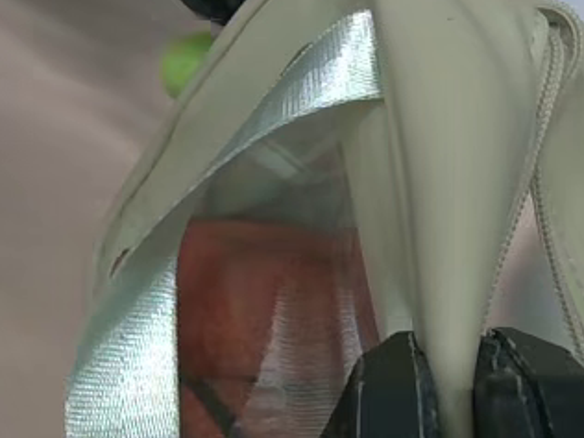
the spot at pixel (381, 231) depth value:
105mm
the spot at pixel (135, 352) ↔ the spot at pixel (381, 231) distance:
52mm
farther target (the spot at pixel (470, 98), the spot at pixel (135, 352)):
the spot at pixel (135, 352)
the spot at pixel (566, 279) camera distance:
112mm
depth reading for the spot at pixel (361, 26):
118mm
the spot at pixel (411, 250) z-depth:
95mm
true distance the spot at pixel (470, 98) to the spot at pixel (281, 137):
34mm
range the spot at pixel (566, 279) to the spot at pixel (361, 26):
52mm
